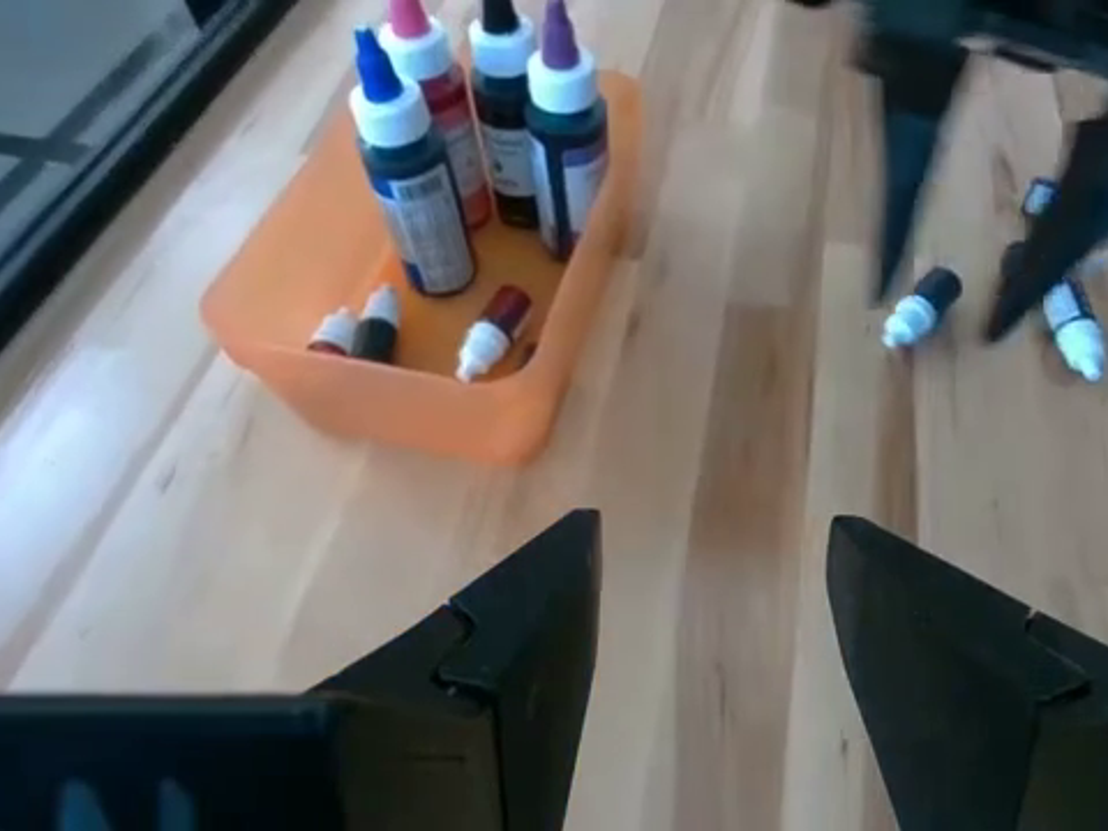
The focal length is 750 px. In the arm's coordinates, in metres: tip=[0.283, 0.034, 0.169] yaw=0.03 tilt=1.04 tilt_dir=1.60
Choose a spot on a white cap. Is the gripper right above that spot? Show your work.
White cap: at (504, 49)
Spot straight below the gripper: (696, 811)
Gap right in the image ≈ -0.074 m
Gap up in the image ≈ 0.256 m
Image right, in the arm's axes = (cos(yaw), sin(yaw)) = (cos(0.03), sin(0.03)) = (1.000, 0.030)
Image up, in the arm's axes = (-sin(yaw), cos(yaw)) = (-0.030, 1.000)
Move = gap right × image right + gap up × image up = -0.074 × (1.000, 0.030) + 0.256 × (-0.030, 1.000) = (-0.082, 0.254) m
Goal = tip + move = (0.283, 0.034) + (-0.082, 0.254) = (0.201, 0.288) m
Length of the move = √((-0.082)² + 0.254²) = 0.267 m
Lined up (within 0.02 m)? 0.267 ≥ 0.02, so no
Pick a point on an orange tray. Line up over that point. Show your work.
Orange tray: at (315, 257)
Spot straight below the gripper: (696, 811)
Gap right in the image ≈ -0.164 m
Gap up in the image ≈ 0.211 m
Image right, in the arm's axes = (cos(yaw), sin(yaw)) = (cos(0.03), sin(0.03)) = (1.000, 0.030)
Image up, in the arm's axes = (-sin(yaw), cos(yaw)) = (-0.030, 1.000)
Move = gap right × image right + gap up × image up = -0.164 × (1.000, 0.030) + 0.211 × (-0.030, 1.000) = (-0.170, 0.206) m
Goal = tip + move = (0.283, 0.034) + (-0.170, 0.206) = (0.113, 0.240) m
Length of the move = √((-0.170)² + 0.206²) = 0.267 m
Lined up before moving (within 0.02 m)? 0.267 ≥ 0.02, so no
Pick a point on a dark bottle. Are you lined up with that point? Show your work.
Dark bottle: at (566, 107)
Spot straight below the gripper: (696, 811)
Gap right in the image ≈ -0.047 m
Gap up in the image ≈ 0.230 m
Image right, in the arm's axes = (cos(yaw), sin(yaw)) = (cos(0.03), sin(0.03)) = (1.000, 0.030)
Image up, in the arm's axes = (-sin(yaw), cos(yaw)) = (-0.030, 1.000)
Move = gap right × image right + gap up × image up = -0.047 × (1.000, 0.030) + 0.230 × (-0.030, 1.000) = (-0.054, 0.229) m
Goal = tip + move = (0.283, 0.034) + (-0.054, 0.229) = (0.229, 0.263) m
Length of the move = √((-0.054)² + 0.229²) = 0.235 m
Lined up (within 0.02 m)? 0.235 ≥ 0.02, so no
